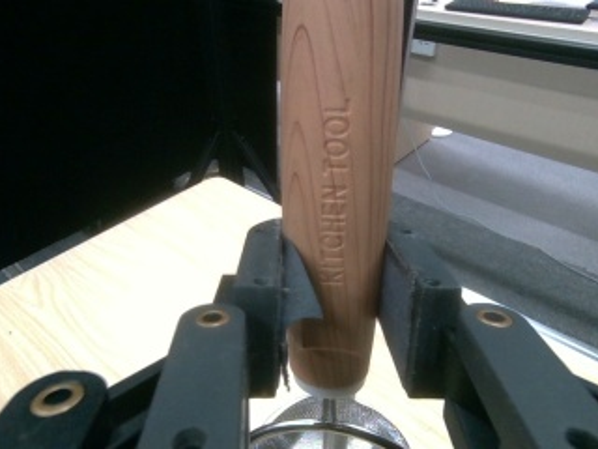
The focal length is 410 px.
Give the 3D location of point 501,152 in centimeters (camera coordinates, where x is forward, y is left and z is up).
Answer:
(214.9, -106.5, 37.9)

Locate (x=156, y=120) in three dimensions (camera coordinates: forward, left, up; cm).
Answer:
(109.2, 38.8, 28.2)

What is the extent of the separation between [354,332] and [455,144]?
90.95 inches

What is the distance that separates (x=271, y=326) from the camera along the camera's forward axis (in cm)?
7.6

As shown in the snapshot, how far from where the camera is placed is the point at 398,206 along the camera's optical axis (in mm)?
1778

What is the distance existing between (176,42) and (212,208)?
0.633m

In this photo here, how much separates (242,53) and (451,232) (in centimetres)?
104.6

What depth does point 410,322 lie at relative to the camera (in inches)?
3.04

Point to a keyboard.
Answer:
[516,8]

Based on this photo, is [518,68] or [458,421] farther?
[518,68]

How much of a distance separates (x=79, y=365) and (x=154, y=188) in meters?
0.803

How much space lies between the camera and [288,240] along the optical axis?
0.094 metres

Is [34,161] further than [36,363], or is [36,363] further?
[34,161]

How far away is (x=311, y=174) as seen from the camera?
0.085 meters

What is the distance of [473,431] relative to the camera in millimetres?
68

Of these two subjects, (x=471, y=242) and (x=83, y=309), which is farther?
(x=471, y=242)

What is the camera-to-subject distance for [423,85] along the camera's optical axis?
156.2 centimetres

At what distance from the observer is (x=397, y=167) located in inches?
79.61
